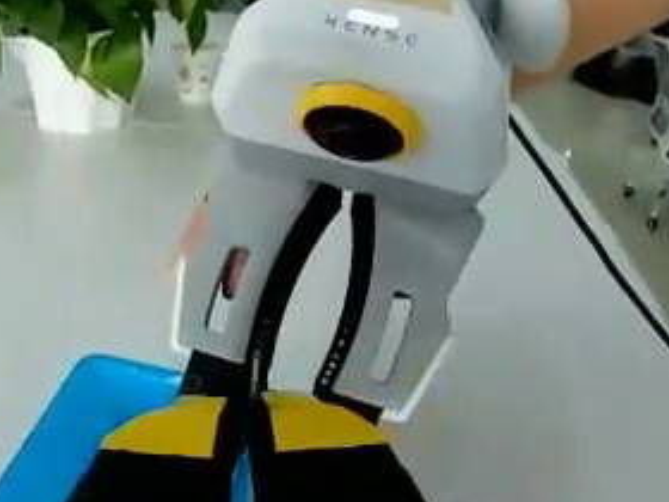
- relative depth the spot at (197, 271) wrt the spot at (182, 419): 46 mm
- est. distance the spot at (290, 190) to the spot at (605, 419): 249 mm
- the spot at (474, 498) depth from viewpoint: 223 mm
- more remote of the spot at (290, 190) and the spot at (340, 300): The spot at (340, 300)
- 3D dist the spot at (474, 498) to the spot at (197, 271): 179 mm
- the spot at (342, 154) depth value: 113 mm
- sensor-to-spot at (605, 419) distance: 266 mm
